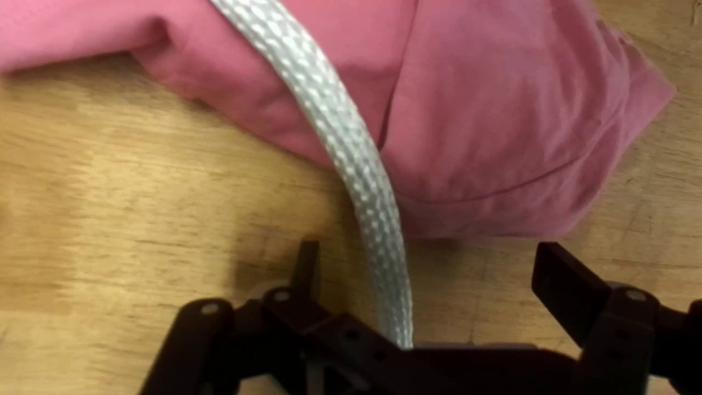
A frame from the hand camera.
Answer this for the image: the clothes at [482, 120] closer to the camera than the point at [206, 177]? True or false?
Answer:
True.
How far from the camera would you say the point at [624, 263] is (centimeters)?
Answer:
19.7 cm.
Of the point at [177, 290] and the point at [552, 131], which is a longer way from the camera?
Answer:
The point at [177, 290].
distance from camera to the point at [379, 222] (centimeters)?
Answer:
12.8 cm.
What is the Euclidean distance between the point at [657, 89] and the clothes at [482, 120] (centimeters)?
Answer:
7.5 cm.
